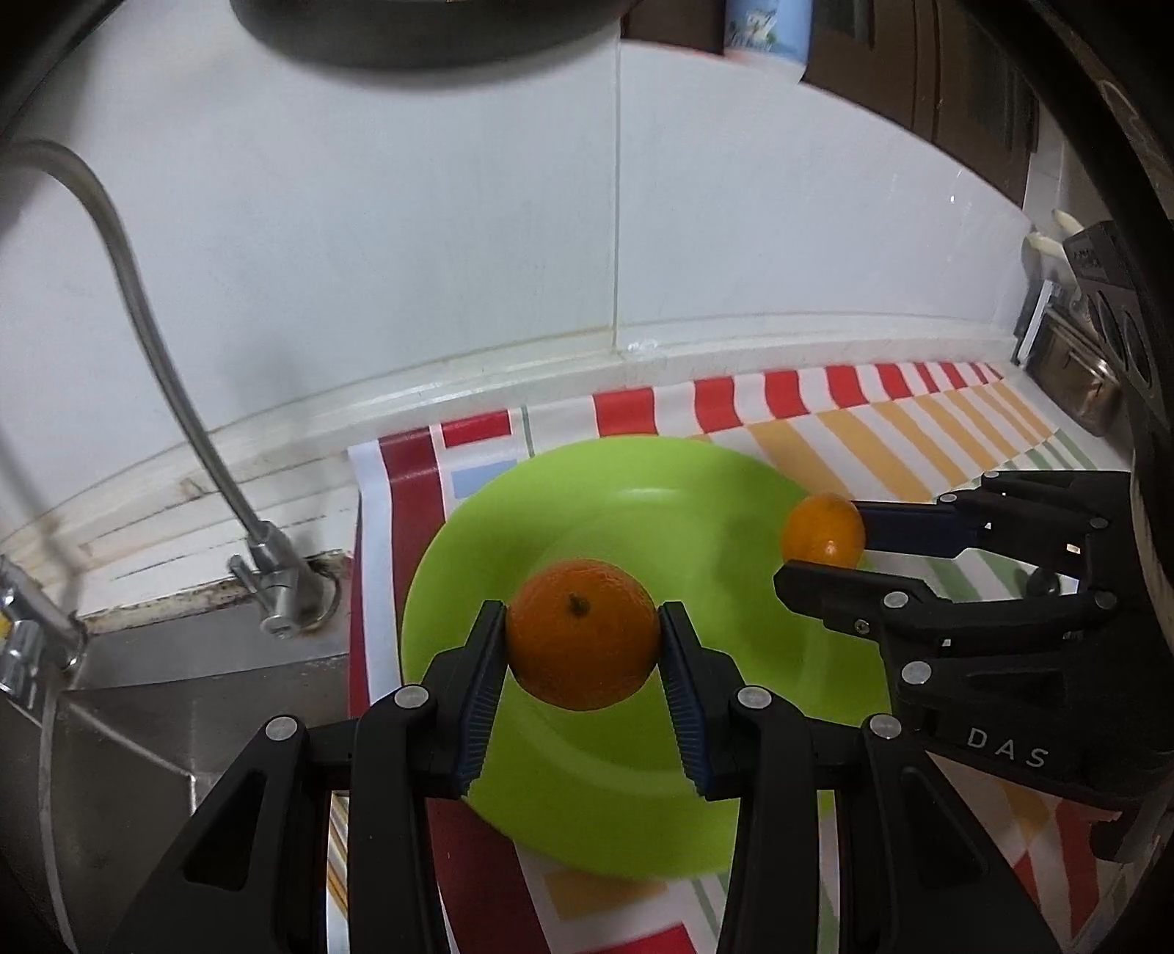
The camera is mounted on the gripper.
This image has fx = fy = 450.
Hey, can you tell me whether the small orange at (580, 624) is closer to the camera or farther from it than the striped cloth at (870, 432)?
(1) farther
(2) closer
Answer:
(2)
Hey, quick question: would the small orange at (580, 624) be narrow enough for the gripper if the fingers open to 2 centimeters?
(1) No
(2) Yes
Answer:
(1)
Which side of the image would the striped cloth at (870, 432) move toward on its way to the green plate at (593, 789), the left or the right?
(1) left
(2) right
Answer:
(1)
If the small orange at (580, 624) marks the destination, how far should the green plate at (593, 789) travel left/right, up/down and forward/back as the camera sees it?
(1) left 0.4 centimeters / down 7.6 centimeters / back 4.0 centimeters
(2) left 0.4 centimeters / up 7.6 centimeters / back 4.0 centimeters
Answer:
(2)
For reaching the striped cloth at (870, 432), does the small orange at (580, 624) go up or down in the picture?
(1) up
(2) down
Answer:
(1)
